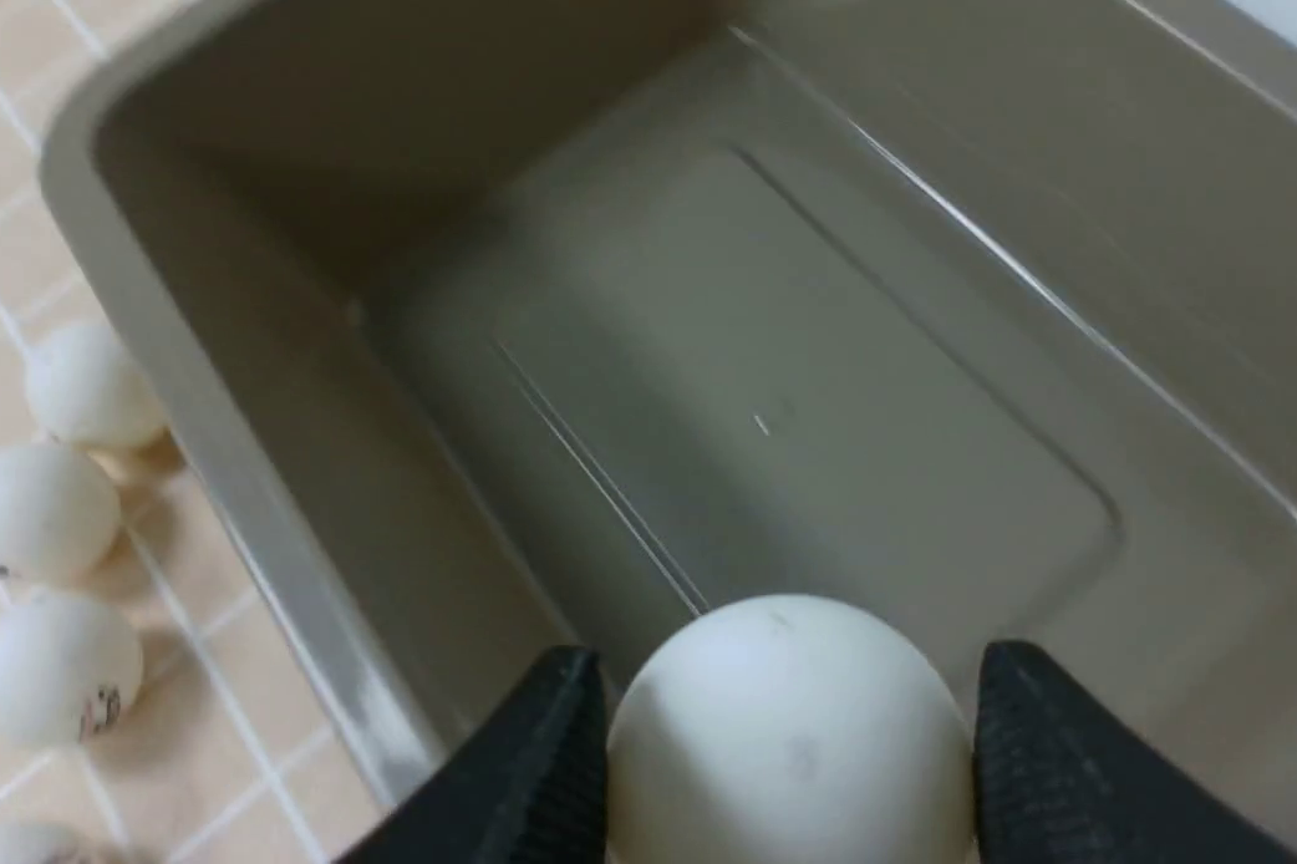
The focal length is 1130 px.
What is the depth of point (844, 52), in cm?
34.0
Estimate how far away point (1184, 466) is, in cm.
28.9
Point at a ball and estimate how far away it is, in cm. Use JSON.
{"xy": [792, 737], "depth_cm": 10.4}
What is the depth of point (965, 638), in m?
0.278
